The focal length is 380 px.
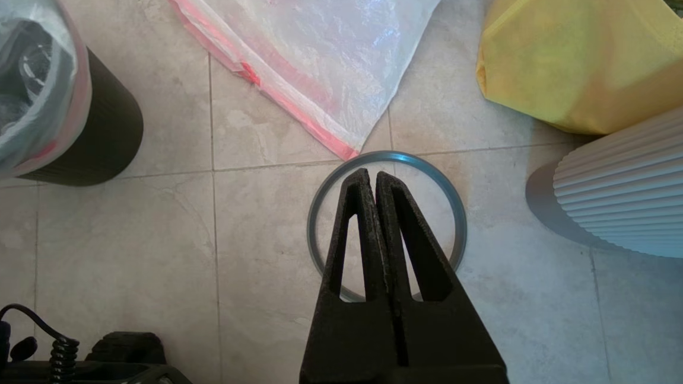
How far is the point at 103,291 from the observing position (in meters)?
0.619

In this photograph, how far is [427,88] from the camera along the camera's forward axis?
2.102 feet

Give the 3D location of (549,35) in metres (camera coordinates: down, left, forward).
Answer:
(-0.207, -0.275, 0.493)

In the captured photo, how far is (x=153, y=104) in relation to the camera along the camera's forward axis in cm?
65.5

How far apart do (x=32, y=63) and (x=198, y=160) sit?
10.07 inches

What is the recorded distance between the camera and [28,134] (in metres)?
0.393

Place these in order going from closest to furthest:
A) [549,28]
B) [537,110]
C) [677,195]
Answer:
[677,195]
[549,28]
[537,110]

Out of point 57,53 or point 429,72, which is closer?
point 57,53

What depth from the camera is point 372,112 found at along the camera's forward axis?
0.626 meters

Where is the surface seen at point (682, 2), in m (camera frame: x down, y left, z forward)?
(-0.241, -0.433, 0.470)

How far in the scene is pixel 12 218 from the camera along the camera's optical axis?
634 mm

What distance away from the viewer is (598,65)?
44.2 centimetres

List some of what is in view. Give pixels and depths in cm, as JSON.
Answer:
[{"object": "bin", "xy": [104, 131], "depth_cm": 53.4}]

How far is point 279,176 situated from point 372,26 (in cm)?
28.8

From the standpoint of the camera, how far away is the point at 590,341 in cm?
58.6

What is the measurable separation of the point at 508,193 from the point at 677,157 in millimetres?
291

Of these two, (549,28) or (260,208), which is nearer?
(549,28)

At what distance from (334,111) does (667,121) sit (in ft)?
1.420
